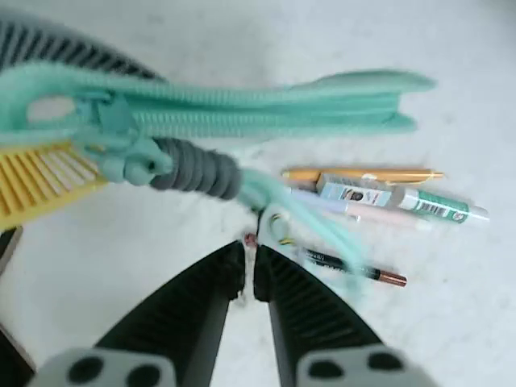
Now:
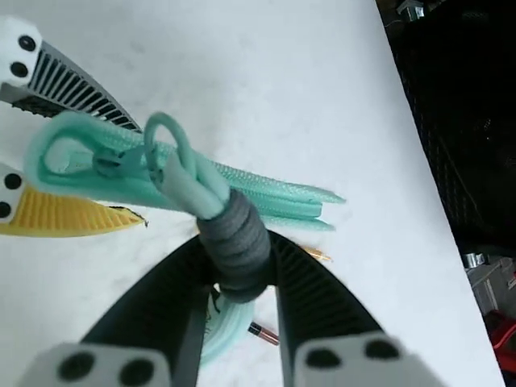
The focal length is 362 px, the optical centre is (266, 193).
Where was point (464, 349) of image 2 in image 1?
out of view
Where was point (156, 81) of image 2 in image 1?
[165, 26]
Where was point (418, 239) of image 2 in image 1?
out of view
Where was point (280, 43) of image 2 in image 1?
out of view
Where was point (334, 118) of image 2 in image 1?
out of view
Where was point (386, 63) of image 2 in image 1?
out of view
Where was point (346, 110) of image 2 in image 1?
out of view
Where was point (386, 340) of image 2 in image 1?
on the gripper
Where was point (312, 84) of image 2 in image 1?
out of view
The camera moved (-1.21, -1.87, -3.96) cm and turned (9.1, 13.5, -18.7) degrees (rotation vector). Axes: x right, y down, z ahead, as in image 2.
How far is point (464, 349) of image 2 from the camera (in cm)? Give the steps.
Same point in image 1: out of view, so can't triangulate
Depth ≈ 48.0 cm
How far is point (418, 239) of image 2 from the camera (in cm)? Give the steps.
Same point in image 1: out of view, so can't triangulate
Depth ≈ 47.3 cm
